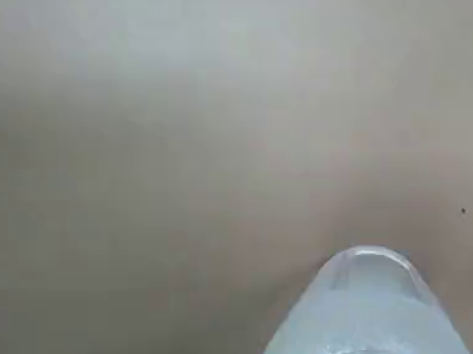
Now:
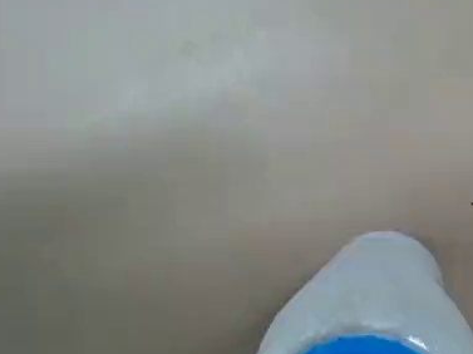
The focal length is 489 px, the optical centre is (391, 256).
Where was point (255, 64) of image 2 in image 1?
[293, 16]
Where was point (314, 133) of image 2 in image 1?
[332, 100]
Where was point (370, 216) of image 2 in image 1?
[364, 195]
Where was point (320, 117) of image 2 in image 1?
[342, 86]
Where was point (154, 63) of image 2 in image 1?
out of view
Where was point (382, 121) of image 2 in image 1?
[400, 107]
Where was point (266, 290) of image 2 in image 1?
[238, 241]
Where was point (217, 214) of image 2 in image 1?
[211, 150]
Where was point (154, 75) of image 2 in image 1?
out of view
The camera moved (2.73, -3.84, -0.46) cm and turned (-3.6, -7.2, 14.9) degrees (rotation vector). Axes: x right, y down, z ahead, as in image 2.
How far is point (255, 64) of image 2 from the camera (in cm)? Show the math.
In image 1: (293, 16)
Lens distortion: small
Without the rotation = (293, 16) rotated by (3.6, 7.2, -14.9) degrees = (291, 10)
Disparity in y = 10 - 64 = -54 px
Pixels from centre = 10 - 256 = -246 px
Depth = (focal length * move down - pixels from centre * move ahead) / disparity = (489 * (-3.84) - (-246) * (-0.46)) / (-54) = (-1877.76 - 113.16) / (-54) = -1990.92 / (-54) = 36.9 cm
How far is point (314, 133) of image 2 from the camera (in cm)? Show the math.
In image 1: (332, 100)
Lens distortion: small
Without the rotation = (332, 100) rotated by (3.6, 7.2, -14.9) degrees = (350, 81)
Disparity in y = 81 - 133 = -52 px
Pixels from centre = 81 - 256 = -175 px
Depth = (focal length * move down - pixels from centre * move ahead) / disparity = (489 * (-3.84) - (-175) * (-0.46)) / (-52) = (-1877.76 - 80.5) / (-52) = -1958.26 / (-52) = 37.7 cm
